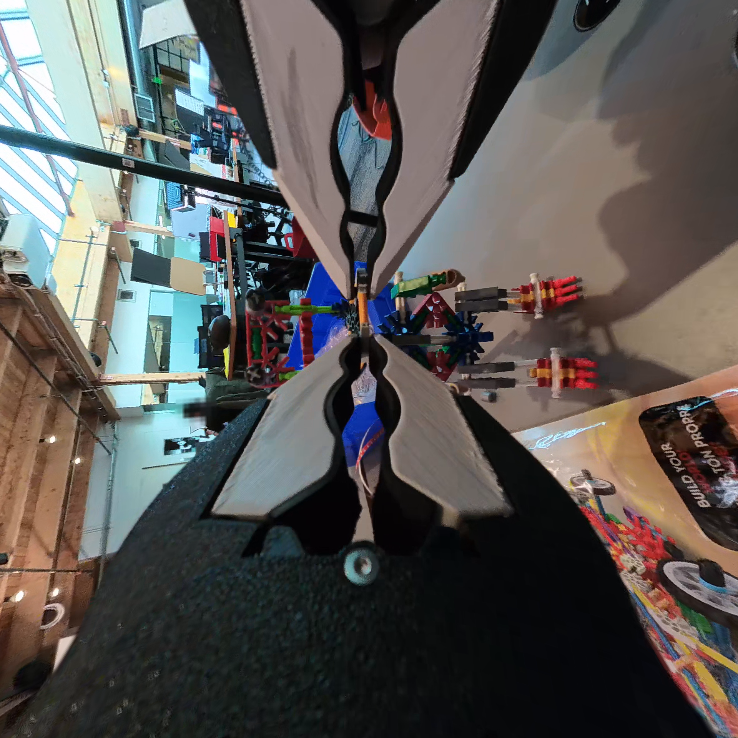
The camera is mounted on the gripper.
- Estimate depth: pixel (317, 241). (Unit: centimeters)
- It's roughly 12.3 cm from the lens.
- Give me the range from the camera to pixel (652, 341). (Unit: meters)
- Its depth is about 0.180 m.
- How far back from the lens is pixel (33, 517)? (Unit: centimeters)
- Looks like 487.4 cm.
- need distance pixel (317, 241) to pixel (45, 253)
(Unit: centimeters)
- Roughly 528.1 cm in a straight line.
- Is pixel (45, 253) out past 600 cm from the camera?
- No.
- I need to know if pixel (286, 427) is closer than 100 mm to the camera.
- Yes.
